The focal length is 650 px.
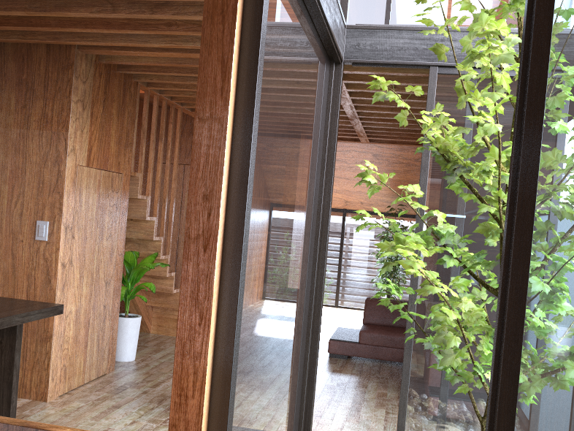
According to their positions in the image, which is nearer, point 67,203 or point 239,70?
point 239,70

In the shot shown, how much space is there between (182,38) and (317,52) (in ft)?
3.17

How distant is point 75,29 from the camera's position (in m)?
3.70

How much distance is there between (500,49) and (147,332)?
4.83 meters

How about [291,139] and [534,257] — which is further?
[291,139]

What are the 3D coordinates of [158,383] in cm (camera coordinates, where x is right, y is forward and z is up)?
(-97, 483, -127)

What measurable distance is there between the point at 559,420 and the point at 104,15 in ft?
9.35

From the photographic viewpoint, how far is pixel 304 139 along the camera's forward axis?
10.5 feet

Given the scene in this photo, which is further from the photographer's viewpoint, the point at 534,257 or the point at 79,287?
the point at 79,287

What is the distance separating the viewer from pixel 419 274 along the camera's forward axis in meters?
2.32

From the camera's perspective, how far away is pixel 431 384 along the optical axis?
3.76m

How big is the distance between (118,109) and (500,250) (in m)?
3.15

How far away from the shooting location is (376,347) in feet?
20.5

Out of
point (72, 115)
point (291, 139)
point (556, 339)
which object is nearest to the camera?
point (556, 339)

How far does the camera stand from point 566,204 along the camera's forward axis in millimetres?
1684

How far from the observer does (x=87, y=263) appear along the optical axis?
14.9 ft

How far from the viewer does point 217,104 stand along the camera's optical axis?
182 cm

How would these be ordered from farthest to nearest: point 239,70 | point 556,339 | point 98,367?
point 98,367, point 239,70, point 556,339

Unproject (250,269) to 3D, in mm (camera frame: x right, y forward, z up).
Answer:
(-128, 2289, -193)

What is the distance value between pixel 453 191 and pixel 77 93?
246 centimetres

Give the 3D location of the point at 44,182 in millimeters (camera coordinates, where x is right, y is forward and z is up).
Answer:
(-1574, 4186, 216)

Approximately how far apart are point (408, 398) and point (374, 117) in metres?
2.82

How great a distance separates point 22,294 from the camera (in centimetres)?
420
